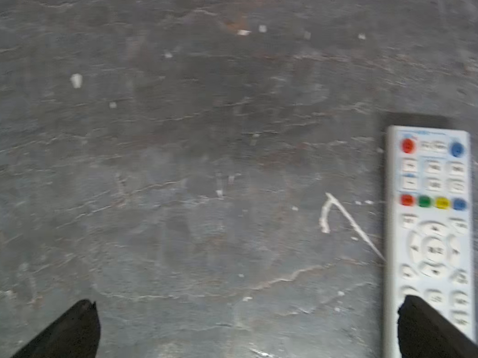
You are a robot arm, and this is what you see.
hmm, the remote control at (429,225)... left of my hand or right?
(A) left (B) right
(B) right
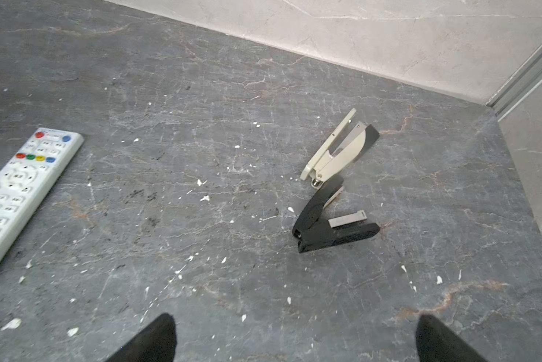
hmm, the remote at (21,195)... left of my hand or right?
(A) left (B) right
(A) left
